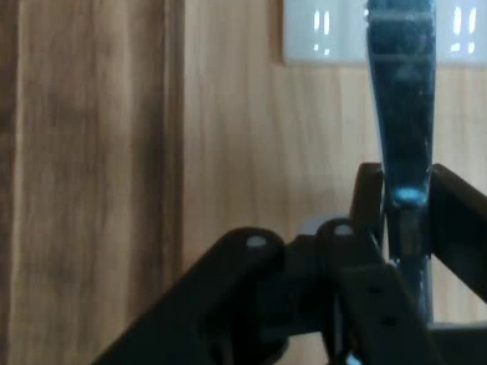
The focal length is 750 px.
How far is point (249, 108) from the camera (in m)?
0.333
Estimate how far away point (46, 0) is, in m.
0.238
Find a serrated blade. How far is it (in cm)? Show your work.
Location: (401, 3)
Edges: (370, 68), (435, 68)
Apparent size = 435 − 370 = 65 px
Real size ≈ 1.3 cm
Distance from the camera = focal length × real size / apparent size = 750 × 1.3 / 65 = 15.0 cm
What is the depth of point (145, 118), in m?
0.229
